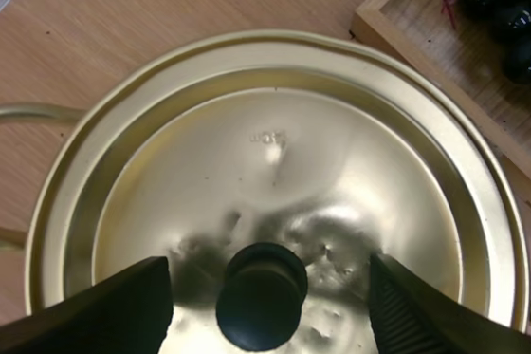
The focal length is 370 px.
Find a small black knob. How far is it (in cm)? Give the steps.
Pixel: (262, 296)
Edge pixels: (222, 286), (301, 309)
Apparent size = sqrt((301 - 222)**2 + (309 - 286)**2) = 82 px
Physical size ~ 2.4 cm
Depth = focal length * physical size / apparent size = 370 * 2.4 / 82 = 10.8 cm
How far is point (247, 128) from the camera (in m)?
0.137
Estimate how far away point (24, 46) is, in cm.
20.2
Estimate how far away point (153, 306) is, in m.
0.120
